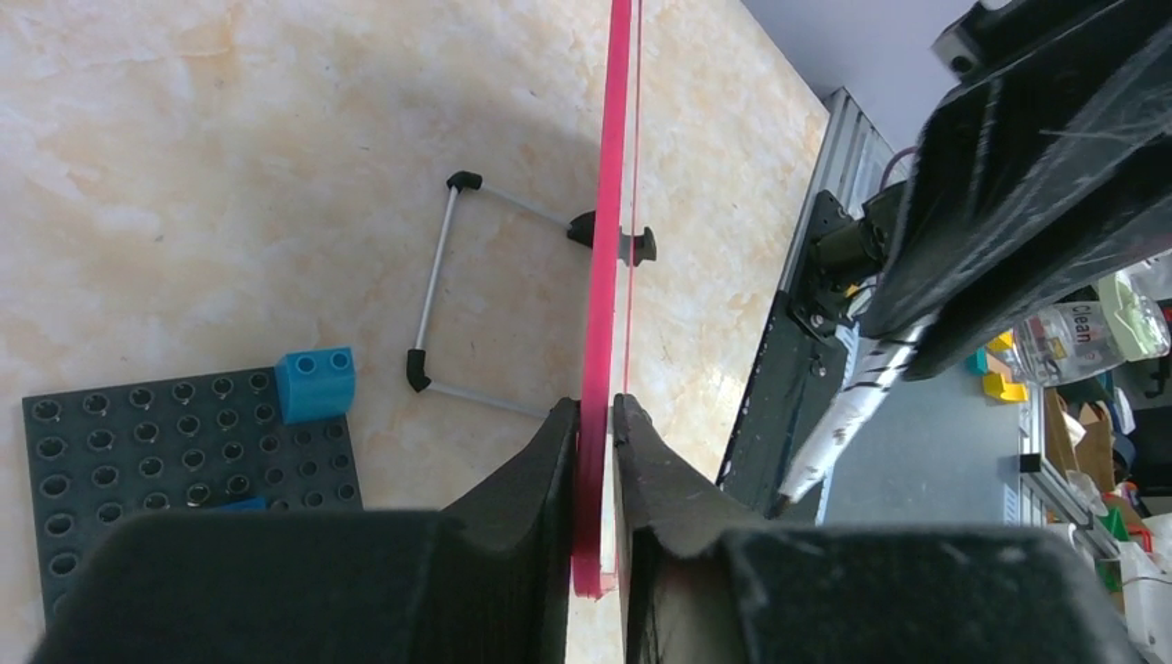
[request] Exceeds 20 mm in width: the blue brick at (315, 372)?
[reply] Yes
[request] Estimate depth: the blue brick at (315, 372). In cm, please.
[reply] ~29.0 cm
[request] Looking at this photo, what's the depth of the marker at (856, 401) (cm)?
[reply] ~15.7 cm
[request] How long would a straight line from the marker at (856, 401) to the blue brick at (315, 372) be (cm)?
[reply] ~24.4 cm
